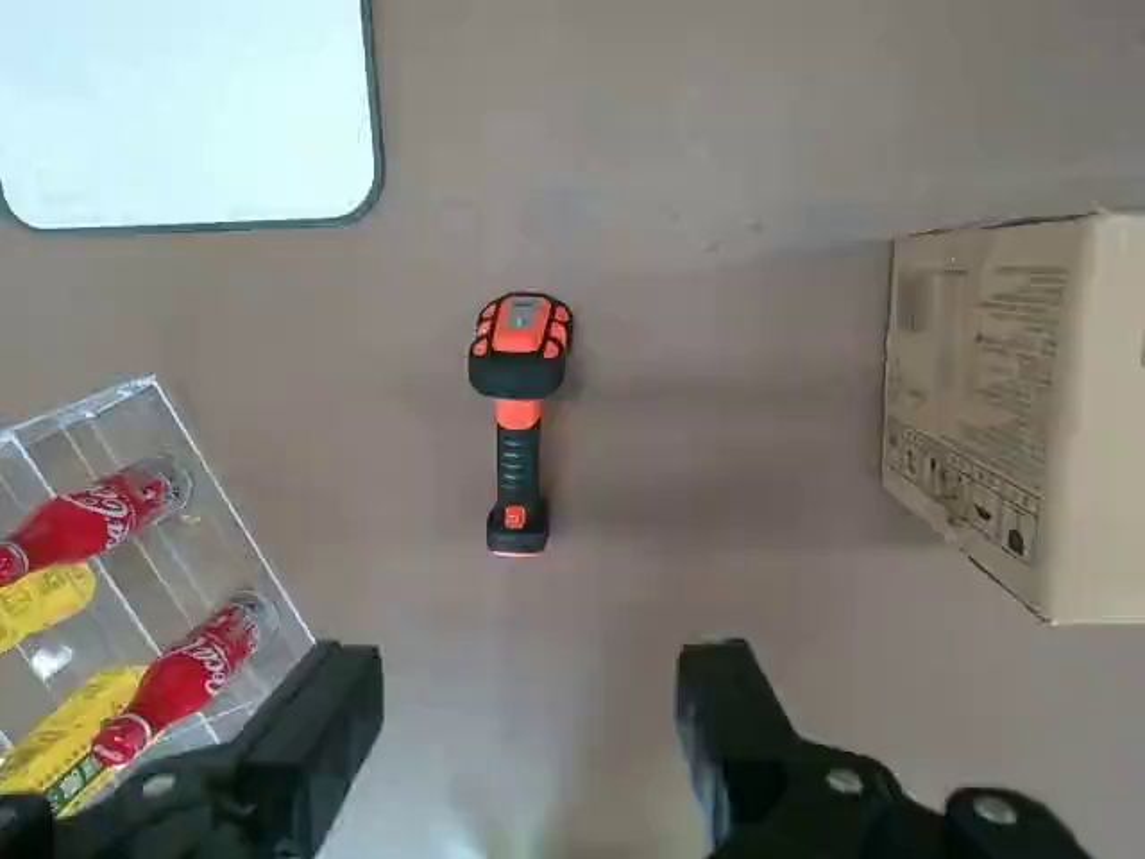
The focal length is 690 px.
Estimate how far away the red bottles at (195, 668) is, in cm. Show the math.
Real span ≈ 17.6 cm
Opposite edges: (100, 764), (260, 603)
Apparent span = √((260 − 100)² + (764 − 603)²) = 227 px
Depth = focal length × real span ÷ apparent span = 690 × 17.6 ÷ 227 = 53.5 cm
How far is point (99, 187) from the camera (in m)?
0.55
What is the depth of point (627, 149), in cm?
52.4
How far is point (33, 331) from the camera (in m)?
0.58
